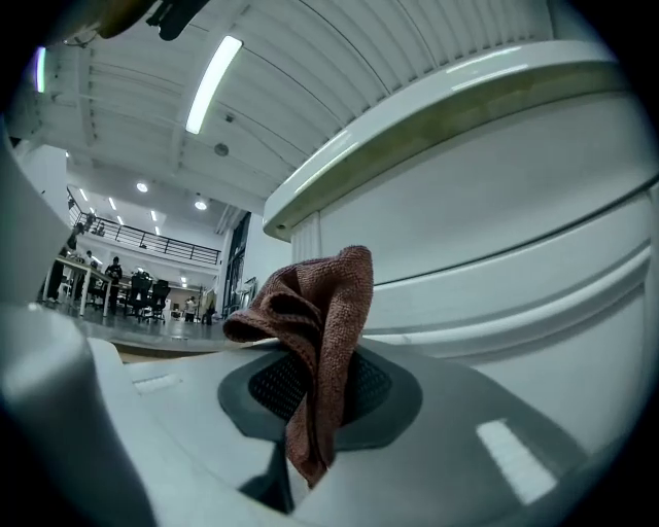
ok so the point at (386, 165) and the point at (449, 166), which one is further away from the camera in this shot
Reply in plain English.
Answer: The farther one is the point at (386, 165).
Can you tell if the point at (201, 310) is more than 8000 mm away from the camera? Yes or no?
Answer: No
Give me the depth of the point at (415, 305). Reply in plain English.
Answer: 86 mm from the camera.
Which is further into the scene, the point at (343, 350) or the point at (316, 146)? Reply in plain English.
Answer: The point at (316, 146) is further.
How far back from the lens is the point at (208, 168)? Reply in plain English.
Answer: It's roughly 2025 mm from the lens.
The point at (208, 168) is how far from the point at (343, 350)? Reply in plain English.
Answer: Around 3215 mm, point to point.
